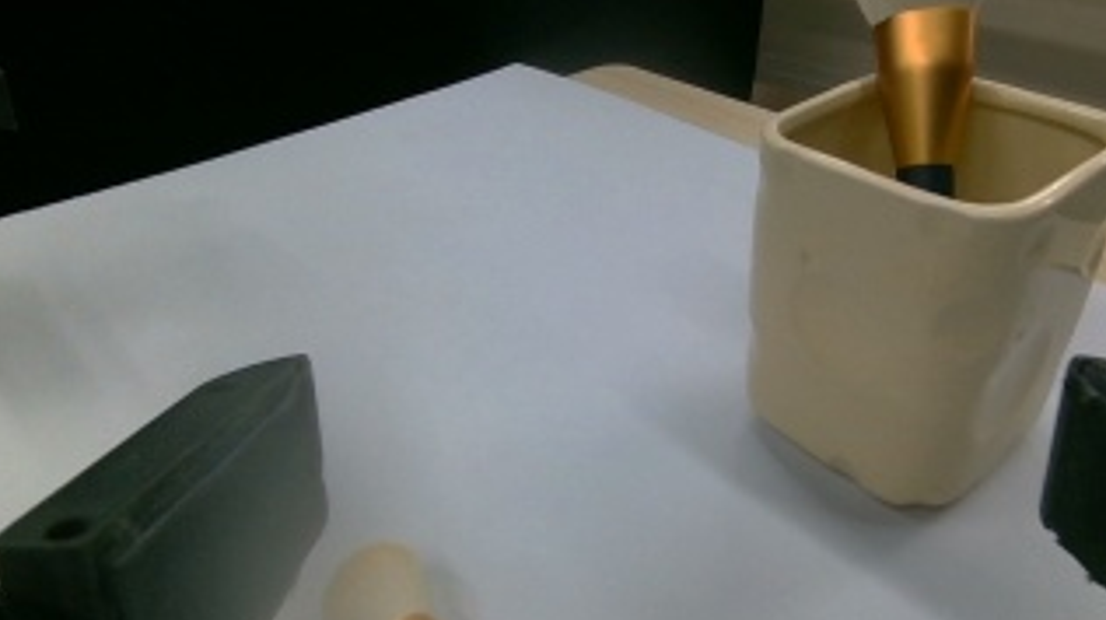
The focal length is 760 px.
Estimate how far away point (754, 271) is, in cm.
23.9
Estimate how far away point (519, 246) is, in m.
0.39
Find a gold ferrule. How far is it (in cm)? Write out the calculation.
Pixel: (929, 36)
Endpoints: (925, 8), (925, 162)
Span in pixels = 162 - 8 = 154 px
True span: about 4.5 cm
Distance from the camera = focal length * true span / span in pixels = 760 * 4.5 / 154 = 22.2 cm
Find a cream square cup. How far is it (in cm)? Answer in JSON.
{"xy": [918, 288], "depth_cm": 19.0}
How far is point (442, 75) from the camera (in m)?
0.94
